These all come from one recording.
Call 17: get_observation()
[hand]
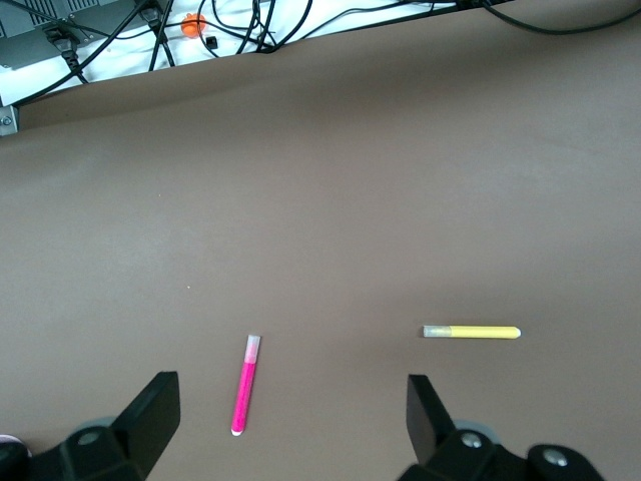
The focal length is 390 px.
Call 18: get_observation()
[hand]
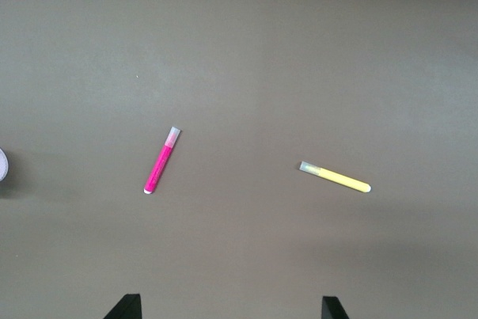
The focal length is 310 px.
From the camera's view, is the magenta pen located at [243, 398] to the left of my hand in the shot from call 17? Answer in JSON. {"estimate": true}
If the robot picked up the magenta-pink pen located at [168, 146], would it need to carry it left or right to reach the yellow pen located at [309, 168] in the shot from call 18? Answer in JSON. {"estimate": "right"}
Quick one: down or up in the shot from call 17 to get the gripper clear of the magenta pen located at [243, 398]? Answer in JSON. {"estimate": "up"}
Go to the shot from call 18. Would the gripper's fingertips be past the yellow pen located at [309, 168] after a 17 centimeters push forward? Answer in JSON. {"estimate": false}
